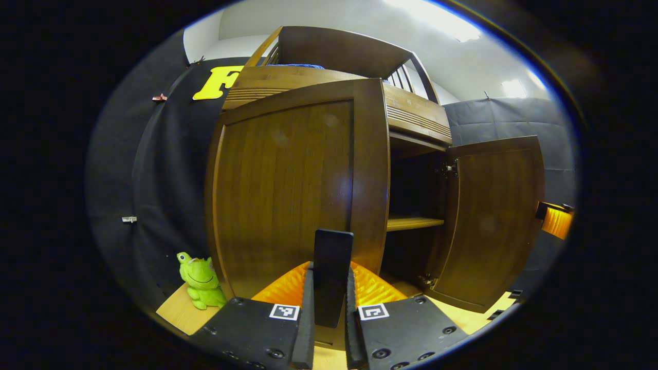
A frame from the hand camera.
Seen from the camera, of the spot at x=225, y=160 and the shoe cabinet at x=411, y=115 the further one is the shoe cabinet at x=411, y=115.
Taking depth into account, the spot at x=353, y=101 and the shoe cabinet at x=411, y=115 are 26 cm apart.
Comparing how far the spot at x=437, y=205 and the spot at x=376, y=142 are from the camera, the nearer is the spot at x=376, y=142.
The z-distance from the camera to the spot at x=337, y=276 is 11 cm.
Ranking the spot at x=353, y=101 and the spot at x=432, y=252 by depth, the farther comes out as the spot at x=432, y=252.
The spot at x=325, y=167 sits 16 cm from the camera.
